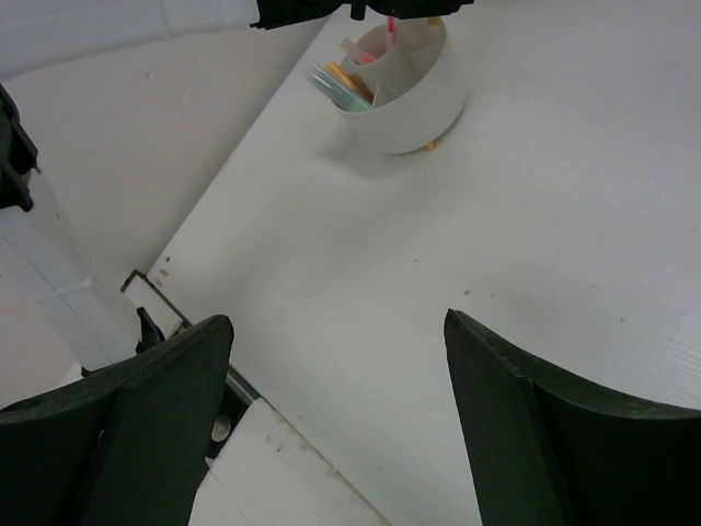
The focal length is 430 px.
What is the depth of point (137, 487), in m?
0.085
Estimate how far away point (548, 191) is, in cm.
41.6
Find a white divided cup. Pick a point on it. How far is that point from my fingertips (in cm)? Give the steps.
Where the fingertips would meet: pixel (337, 322), depth ≈ 14.9 cm
White divided cup: pixel (398, 126), depth ≈ 47.4 cm
Ahead = object depth − fingertip depth = 47.4 − 14.9 = 32.5 cm
Right of the fingertips ≈ 5.5 cm
Down from the fingertips ≈ -17.2 cm
Distance = √(ahead² + right² + down²) = √(32.5² + 5.5² + (-17.2)²) = 37.2 cm
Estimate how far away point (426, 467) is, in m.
0.361
